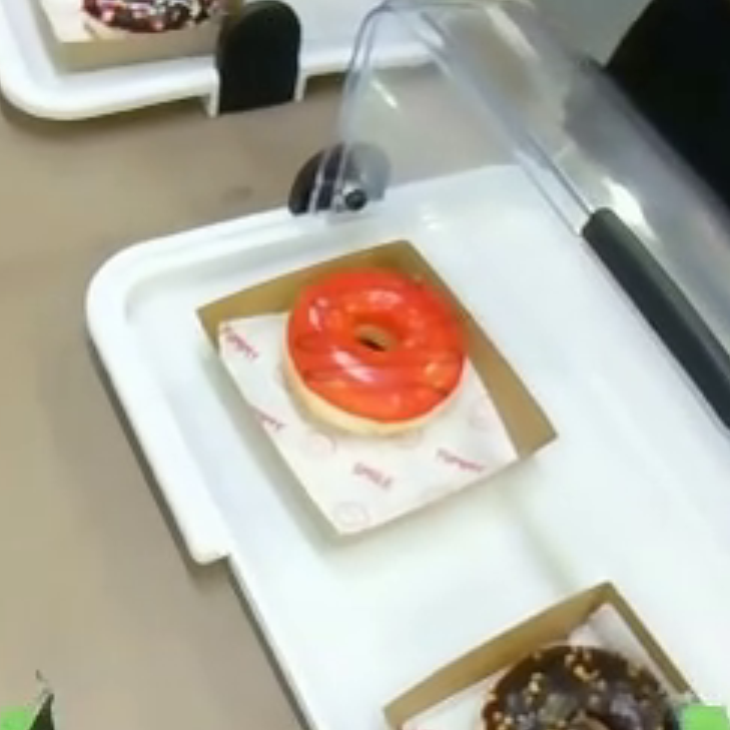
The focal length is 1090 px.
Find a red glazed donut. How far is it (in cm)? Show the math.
Location: (374, 361)
Edge pixels: (286, 351), (464, 351)
Apparent size = 464 - 286 = 178 px
Real size: about 8.8 cm
Distance = focal length * real size / apparent size = 1090 * 8.8 / 178 = 53.9 cm
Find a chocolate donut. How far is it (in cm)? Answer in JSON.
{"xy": [572, 719], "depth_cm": 44.1}
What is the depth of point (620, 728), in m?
0.44
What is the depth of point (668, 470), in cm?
55.7
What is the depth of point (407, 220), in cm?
61.3
